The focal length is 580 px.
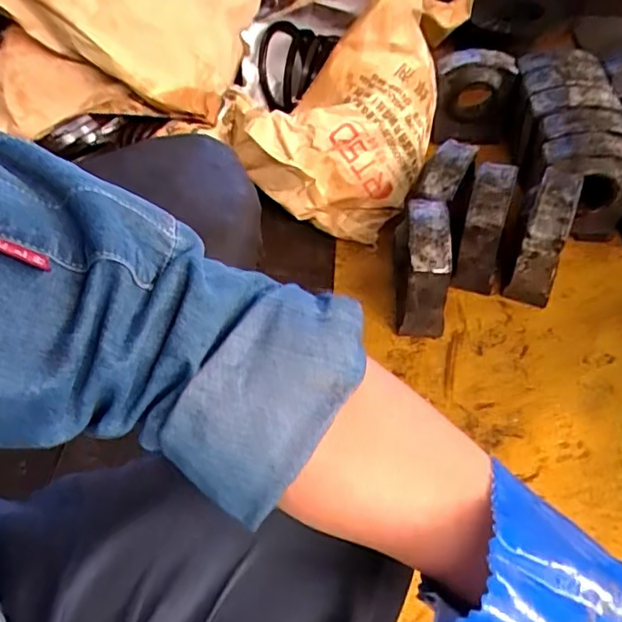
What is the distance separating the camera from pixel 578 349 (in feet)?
3.067

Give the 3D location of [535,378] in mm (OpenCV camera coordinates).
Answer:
(349, 106, 906)

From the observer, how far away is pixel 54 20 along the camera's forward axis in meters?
1.085

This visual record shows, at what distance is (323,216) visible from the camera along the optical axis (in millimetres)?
1232

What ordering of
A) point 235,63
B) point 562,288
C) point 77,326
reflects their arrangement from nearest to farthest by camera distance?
point 77,326 → point 562,288 → point 235,63

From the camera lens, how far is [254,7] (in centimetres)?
151.9

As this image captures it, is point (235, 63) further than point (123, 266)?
Yes

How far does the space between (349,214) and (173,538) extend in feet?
3.276

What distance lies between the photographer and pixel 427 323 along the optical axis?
3.166ft

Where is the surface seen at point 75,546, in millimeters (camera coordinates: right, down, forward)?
(-136, 136, 336)

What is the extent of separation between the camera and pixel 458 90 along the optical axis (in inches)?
54.30

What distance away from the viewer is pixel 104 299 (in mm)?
241

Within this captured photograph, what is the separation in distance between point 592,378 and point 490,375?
149 millimetres

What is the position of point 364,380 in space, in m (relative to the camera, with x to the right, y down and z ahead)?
(0.024, 0.031, 0.258)

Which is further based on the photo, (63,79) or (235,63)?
(235,63)

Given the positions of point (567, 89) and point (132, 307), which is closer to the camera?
point (132, 307)

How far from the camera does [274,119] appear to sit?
1203 mm

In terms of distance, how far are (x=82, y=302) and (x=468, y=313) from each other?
868 mm

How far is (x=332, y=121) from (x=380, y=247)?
28.1 cm

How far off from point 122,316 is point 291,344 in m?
0.074

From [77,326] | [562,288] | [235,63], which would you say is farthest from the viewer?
[235,63]

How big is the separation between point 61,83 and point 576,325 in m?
1.068

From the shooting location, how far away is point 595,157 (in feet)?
3.076
